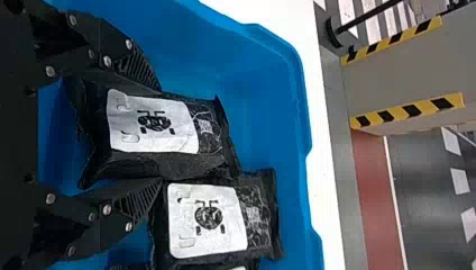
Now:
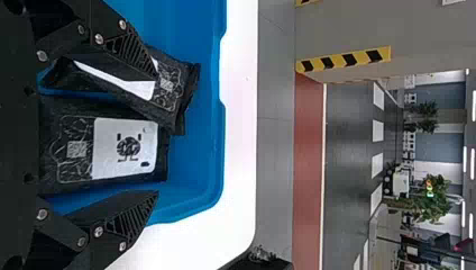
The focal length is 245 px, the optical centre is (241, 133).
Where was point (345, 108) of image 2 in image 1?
[413, 159]
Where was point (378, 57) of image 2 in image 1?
[448, 105]
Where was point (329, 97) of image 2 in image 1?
[392, 149]
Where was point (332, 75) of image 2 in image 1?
[393, 128]
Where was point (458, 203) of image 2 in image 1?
out of view
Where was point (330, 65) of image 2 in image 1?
[390, 118]
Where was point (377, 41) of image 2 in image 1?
[442, 88]
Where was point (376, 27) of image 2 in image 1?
[438, 74]
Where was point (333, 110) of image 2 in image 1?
[400, 163]
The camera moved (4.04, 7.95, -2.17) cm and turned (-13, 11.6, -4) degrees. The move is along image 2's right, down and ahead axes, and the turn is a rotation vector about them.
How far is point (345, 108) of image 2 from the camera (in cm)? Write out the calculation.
In image 1: (413, 159)
Lens distortion: small
Corrected for the turn = (413, 159) rotated by (13, -11.6, 4) degrees = (347, 112)
Shift in y = 112 - 108 = 4 px, too small to triangulate
Depth by eye ≈ 389.7 cm
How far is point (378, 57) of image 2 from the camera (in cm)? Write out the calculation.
In image 1: (448, 105)
Lens distortion: small
Corrected for the turn = (448, 105) rotated by (13, -11.6, 4) degrees = (384, 66)
Shift in y = 66 - 57 = 9 px, too small to triangulate
Depth by eye ≈ 192.6 cm
